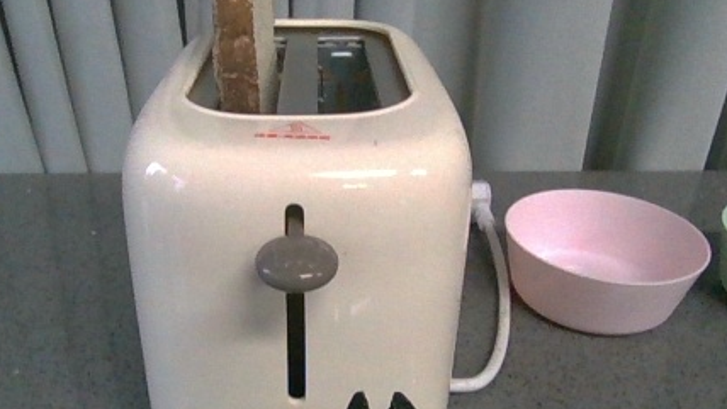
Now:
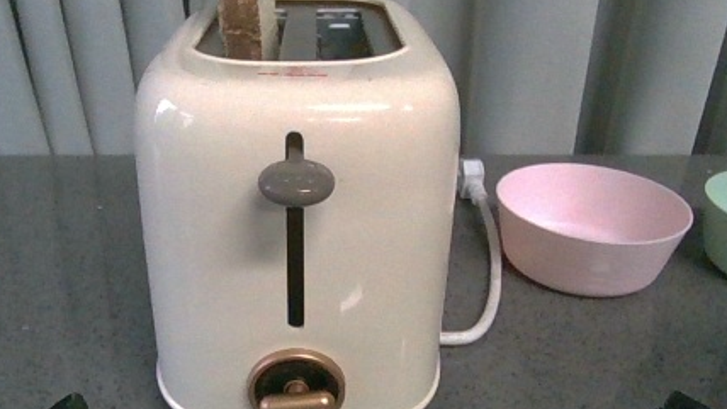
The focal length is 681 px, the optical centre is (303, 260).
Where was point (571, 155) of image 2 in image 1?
[581, 172]
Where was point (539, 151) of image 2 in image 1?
[547, 167]
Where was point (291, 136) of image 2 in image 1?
[290, 208]
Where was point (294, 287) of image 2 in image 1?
[295, 359]
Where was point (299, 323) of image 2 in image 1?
[300, 395]
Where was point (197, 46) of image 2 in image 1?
[190, 93]
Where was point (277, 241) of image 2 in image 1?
[276, 315]
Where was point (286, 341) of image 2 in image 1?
out of view
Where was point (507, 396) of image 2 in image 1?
out of view
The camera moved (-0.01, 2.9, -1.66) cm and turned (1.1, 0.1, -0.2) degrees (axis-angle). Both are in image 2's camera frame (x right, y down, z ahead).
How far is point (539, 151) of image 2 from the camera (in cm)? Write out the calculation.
In image 1: (547, 167)
Lens distortion: small
Without the rotation = (547, 167) rotated by (-1.1, -0.1, 0.2) degrees = (545, 181)
Shift in y = 181 - 151 = 30 px
Pixels from centre = 181 - 260 = -79 px
Depth = (focal length · move down - pixels from centre · move ahead) / shift = (681 · 2.9 - (-79) · (-1.66)) / 30 = (1974.9 - 131.14) / 30 = 1843.76 / 30 = 61.5 cm
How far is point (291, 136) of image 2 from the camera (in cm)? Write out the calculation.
In image 1: (290, 208)
Lens distortion: small
Without the rotation = (290, 208) rotated by (-1.1, -0.1, 0.2) degrees = (289, 221)
Shift in y = 221 - 136 = 85 px
Pixels from centre = 221 - 260 = -39 px
Depth = (focal length · move down - pixels from centre · move ahead) / shift = (681 · 2.9 - (-39) · (-1.66)) / 85 = (1974.9 - 64.74) / 85 = 1910.16 / 85 = 22.5 cm
